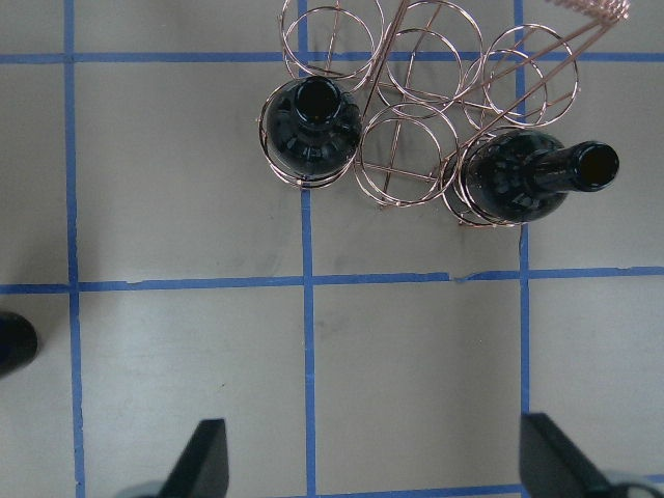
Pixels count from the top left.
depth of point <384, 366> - 0.521 meters
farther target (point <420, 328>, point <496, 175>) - point <420, 328>
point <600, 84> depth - 0.530 meters
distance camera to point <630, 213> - 0.535 meters
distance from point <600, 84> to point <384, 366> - 0.393 meters
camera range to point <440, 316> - 0.524 meters
